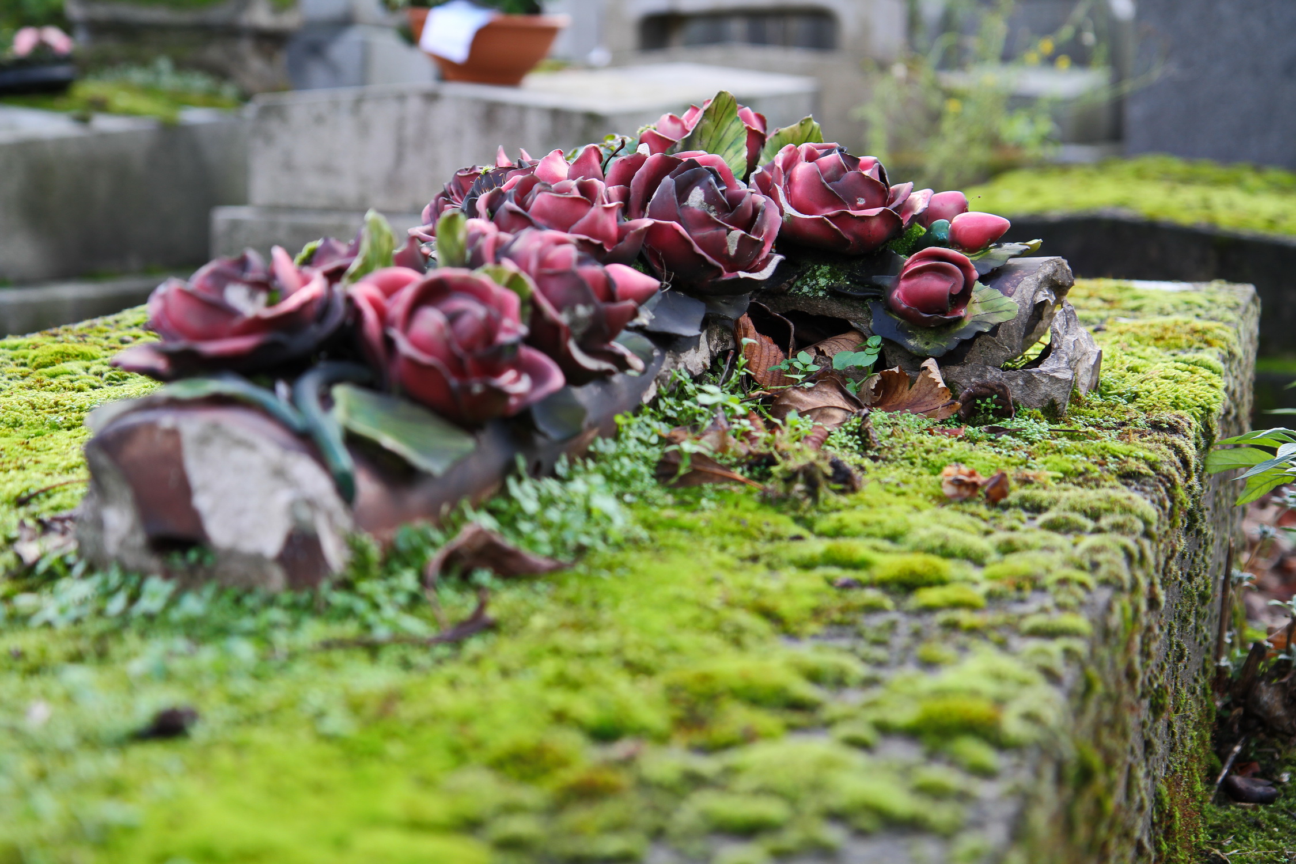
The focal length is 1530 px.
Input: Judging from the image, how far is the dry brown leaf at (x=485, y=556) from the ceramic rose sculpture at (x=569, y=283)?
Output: 0.5 feet
